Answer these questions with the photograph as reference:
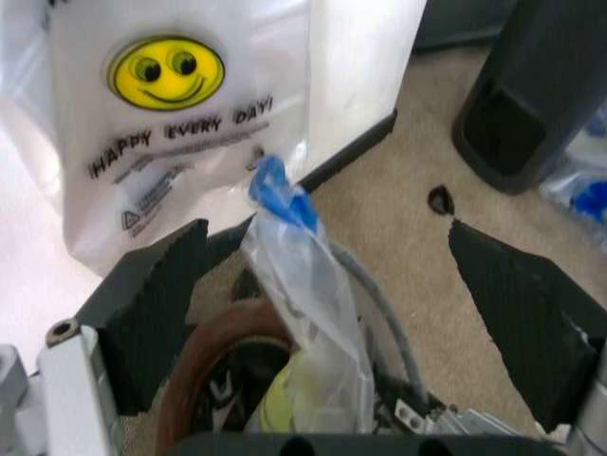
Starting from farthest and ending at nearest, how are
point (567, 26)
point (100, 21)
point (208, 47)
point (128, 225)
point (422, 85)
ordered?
1. point (422, 85)
2. point (567, 26)
3. point (128, 225)
4. point (208, 47)
5. point (100, 21)

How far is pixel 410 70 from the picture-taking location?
0.908m

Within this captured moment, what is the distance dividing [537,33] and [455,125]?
235 mm

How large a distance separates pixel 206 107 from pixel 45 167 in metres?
0.157

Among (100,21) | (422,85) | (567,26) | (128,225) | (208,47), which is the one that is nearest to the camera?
(100,21)

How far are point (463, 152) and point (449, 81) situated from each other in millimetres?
226

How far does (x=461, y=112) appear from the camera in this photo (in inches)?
30.10

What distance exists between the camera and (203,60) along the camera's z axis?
0.317 meters

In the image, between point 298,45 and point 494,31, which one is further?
point 494,31

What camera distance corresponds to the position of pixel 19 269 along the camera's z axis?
1.170 ft

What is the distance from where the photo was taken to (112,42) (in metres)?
0.280

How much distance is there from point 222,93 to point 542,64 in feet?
1.946

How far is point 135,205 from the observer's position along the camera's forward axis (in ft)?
1.232

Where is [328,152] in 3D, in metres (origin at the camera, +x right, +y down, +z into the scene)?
(0.058, -0.128, 0.673)

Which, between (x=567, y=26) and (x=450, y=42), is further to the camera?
(x=450, y=42)

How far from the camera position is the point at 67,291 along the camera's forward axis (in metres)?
0.419

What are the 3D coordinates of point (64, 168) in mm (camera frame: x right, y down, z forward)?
(-189, -37, 242)

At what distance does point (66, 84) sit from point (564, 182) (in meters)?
0.900

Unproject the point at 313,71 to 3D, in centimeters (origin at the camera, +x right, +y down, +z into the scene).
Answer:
(1.8, -19.1, 49.2)

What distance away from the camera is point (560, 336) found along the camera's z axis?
7.7 cm

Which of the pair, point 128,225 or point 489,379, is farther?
point 489,379

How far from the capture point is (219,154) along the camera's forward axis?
1.328 ft

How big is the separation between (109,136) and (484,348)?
2.144 feet
